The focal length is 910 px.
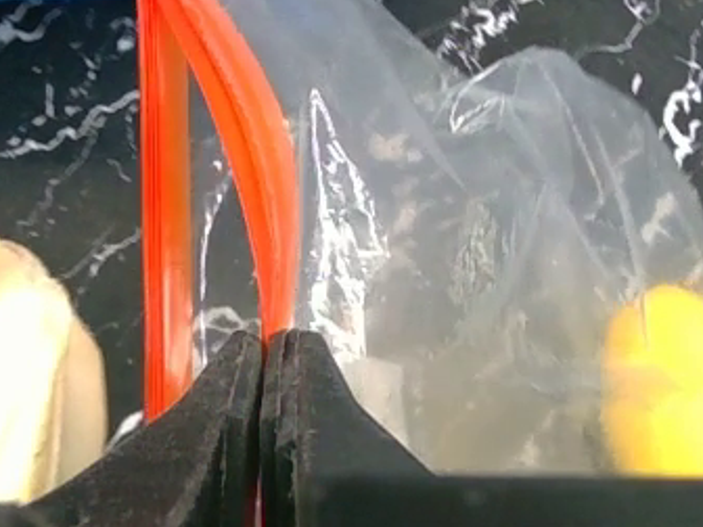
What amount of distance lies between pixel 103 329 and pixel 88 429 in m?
0.21

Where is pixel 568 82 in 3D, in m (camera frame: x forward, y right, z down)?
(0.413, 0.098, -0.082)

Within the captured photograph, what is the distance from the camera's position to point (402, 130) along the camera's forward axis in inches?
15.36

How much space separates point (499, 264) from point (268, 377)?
0.844ft

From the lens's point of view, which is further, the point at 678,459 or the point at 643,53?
the point at 643,53

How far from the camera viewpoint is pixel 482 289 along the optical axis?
370mm

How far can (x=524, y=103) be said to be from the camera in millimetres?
409

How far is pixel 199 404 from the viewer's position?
10.8 centimetres

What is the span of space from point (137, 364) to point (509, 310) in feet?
0.50

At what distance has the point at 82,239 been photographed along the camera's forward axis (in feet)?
1.27

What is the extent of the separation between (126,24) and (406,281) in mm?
188

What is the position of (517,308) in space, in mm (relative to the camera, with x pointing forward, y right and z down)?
(368, 66, 18)

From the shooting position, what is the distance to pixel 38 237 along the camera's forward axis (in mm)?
388

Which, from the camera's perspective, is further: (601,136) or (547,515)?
(601,136)

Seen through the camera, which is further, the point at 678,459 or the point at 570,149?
the point at 570,149

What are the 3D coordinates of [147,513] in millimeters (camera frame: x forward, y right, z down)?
(76, -17, 21)

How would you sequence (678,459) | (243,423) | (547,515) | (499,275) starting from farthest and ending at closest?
(499,275), (678,459), (243,423), (547,515)

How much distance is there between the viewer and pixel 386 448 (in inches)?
3.78

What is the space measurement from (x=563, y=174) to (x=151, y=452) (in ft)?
1.07

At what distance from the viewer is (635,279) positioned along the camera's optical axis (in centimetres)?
37.6

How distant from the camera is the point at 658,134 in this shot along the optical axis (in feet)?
1.32

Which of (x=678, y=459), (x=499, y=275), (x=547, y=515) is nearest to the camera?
(x=547, y=515)
